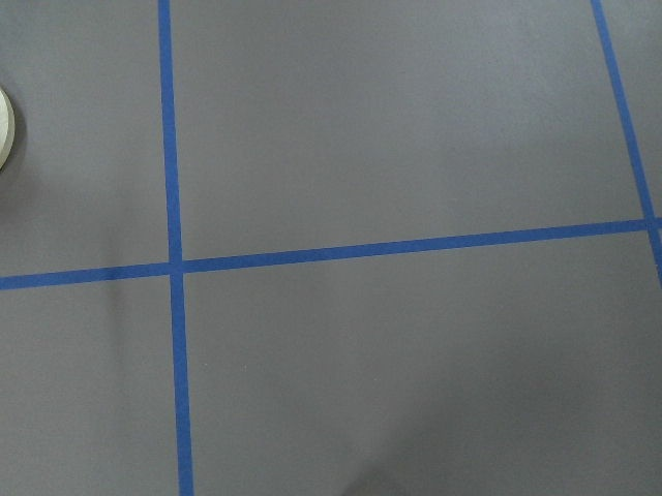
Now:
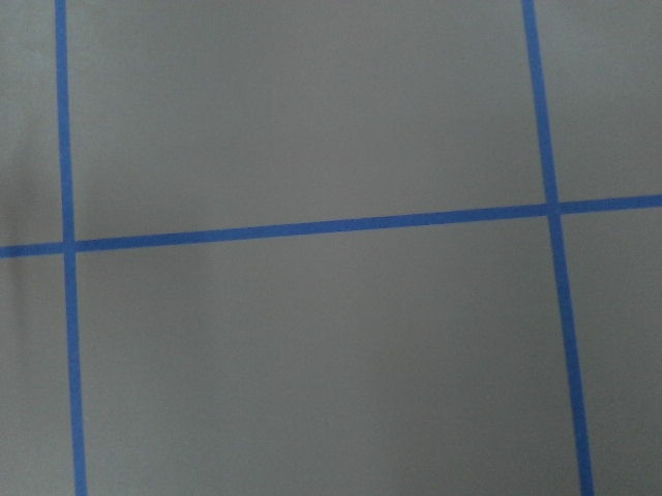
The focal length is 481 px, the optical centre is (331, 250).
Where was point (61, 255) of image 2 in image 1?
[167, 276]
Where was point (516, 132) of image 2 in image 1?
[610, 155]
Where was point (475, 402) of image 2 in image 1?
[603, 413]
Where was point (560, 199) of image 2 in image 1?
[656, 215]
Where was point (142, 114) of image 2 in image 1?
[253, 132]
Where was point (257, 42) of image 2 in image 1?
[365, 69]
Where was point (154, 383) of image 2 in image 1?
[275, 411]
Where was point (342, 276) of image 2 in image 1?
[464, 291]
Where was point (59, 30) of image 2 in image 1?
[162, 49]
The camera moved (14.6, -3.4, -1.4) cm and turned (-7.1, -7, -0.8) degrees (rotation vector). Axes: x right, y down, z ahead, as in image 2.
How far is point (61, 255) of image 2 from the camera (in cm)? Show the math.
In image 1: (167, 276)
Lens distortion: small
Corrected for the turn = (167, 276) rotated by (7.1, 7, 0.8) degrees = (230, 215)
Parallax in x = 230 - 61 = 169 px
Pixels from centre = 230 - 331 = -101 px
Depth = (focal length · move right - pixels from centre · move ahead) / parallax = (481 · 14.6 - (-101) · (-1.4)) / 169 = (7022.6 - 141.4) / 169 = 6881.2 / 169 = 40.7 cm
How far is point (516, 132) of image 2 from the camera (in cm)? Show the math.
In image 1: (610, 155)
Lens distortion: small
Corrected for the turn = (610, 155) rotated by (7.1, 7, 0.8) degrees = (709, 85)
Parallax in x = 709 - 516 = 193 px
Pixels from centre = 709 - 331 = 378 px
Depth = (focal length · move right - pixels from centre · move ahead) / parallax = (481 · 14.6 - 378 · (-1.4)) / 193 = (7022.6 - (-529.2)) / 193 = 7551.8 / 193 = 39.1 cm
